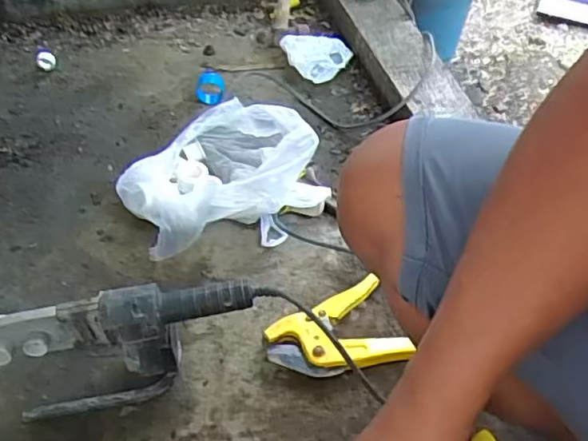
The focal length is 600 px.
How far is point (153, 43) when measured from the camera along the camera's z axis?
1202mm

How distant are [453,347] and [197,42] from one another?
3.290 feet

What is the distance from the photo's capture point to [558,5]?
6.225ft

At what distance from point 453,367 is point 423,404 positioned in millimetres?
29

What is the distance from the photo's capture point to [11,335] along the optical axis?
2.042ft

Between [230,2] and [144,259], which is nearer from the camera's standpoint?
[144,259]

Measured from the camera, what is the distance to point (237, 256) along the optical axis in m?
0.833

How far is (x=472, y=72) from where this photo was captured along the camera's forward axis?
5.485 feet

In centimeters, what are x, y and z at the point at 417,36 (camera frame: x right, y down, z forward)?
(23.5, -35.1, 113.9)

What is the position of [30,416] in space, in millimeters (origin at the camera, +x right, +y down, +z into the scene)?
(-289, 216, 657)

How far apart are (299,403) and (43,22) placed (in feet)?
3.122

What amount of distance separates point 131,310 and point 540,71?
145.5 cm

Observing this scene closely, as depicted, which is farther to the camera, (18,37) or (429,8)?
(429,8)

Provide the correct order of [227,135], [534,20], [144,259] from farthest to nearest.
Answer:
[534,20] > [227,135] > [144,259]

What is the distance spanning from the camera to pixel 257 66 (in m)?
1.147

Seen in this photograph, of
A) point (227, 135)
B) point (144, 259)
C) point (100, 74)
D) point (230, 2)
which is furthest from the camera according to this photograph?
point (230, 2)

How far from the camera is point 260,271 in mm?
821

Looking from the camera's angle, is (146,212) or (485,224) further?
(146,212)

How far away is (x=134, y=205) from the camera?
2.746ft

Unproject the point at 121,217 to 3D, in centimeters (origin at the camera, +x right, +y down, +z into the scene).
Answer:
(-25.2, -0.4, 87.4)

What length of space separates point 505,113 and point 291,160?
0.960 metres

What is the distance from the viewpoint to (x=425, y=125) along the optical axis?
0.447 meters

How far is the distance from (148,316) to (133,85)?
1.998ft
